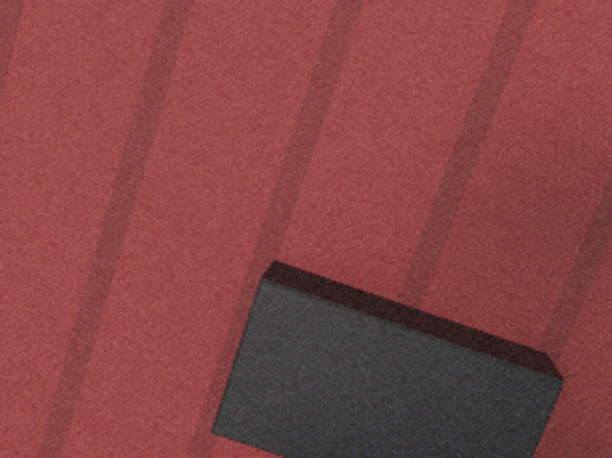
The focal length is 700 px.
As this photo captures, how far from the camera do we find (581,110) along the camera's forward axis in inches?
6.92

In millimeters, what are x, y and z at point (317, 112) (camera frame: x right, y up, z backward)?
(3, 30, -183)

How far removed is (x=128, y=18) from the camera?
185 millimetres

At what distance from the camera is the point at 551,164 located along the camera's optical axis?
179mm

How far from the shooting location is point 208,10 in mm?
182

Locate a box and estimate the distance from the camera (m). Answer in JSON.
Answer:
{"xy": [387, 395], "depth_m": 0.171}

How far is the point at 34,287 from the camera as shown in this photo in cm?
20.0

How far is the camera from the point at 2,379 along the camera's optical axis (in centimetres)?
20.6

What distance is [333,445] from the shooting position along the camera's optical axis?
17.5cm

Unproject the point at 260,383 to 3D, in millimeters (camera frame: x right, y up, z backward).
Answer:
(-11, -38, -174)

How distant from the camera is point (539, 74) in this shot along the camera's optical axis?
17.5 cm
